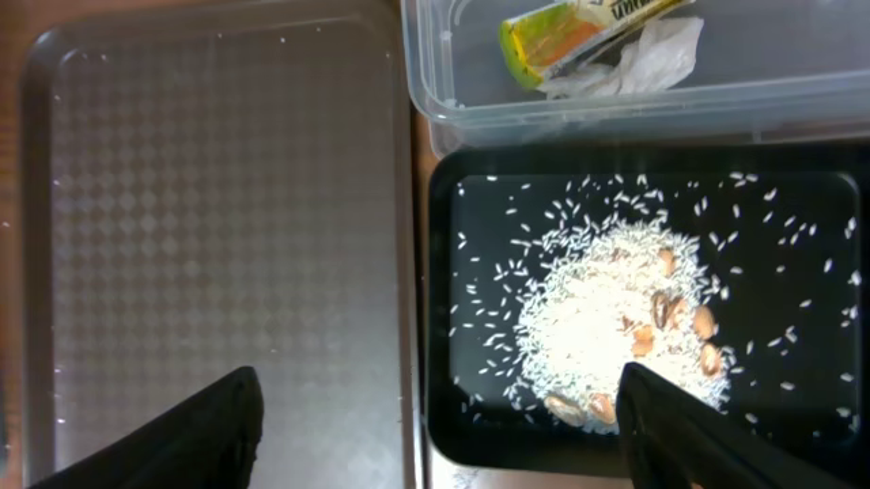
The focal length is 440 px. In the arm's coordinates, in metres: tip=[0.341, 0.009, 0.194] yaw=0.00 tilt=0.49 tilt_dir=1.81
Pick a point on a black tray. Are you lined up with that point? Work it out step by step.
Black tray: pixel (820, 174)
Going straight down, the gripper lands at: (470, 309)
Gap right in the picture ≈ 0.213 m
Gap up in the picture ≈ 0.086 m
Picture right, in the arm's axes = (cos(yaw), sin(yaw)) = (cos(0.00), sin(0.00)) = (1.000, 0.000)
Picture up, in the arm's axes = (-sin(yaw), cos(yaw)) = (0.000, 1.000)
Move = gap right × picture right + gap up × picture up = 0.213 × (1.000, 0.000) + 0.086 × (0.000, 1.000) = (0.213, 0.086) m
New position = tip + move = (0.341, 0.009) + (0.213, 0.086) = (0.554, 0.095) m
Distance to move = √(0.213² + 0.086²) = 0.230 m
Lined up (within 0.02 m)? 0.230 ≥ 0.02, so no
